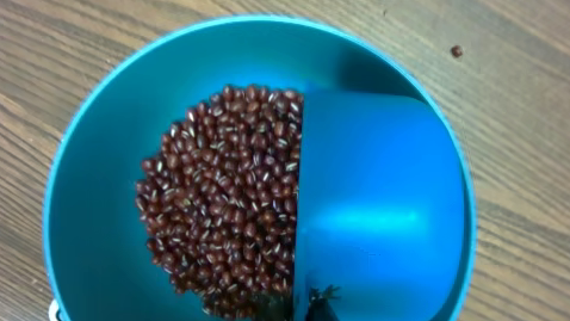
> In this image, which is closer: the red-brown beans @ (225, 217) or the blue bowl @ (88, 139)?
blue bowl
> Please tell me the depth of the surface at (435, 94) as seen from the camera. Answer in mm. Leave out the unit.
244
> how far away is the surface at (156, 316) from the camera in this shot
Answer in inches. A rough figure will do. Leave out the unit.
7
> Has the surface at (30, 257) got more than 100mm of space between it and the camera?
Yep
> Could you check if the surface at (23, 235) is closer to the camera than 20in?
Yep
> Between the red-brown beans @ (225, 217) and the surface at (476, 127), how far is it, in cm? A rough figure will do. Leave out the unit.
17
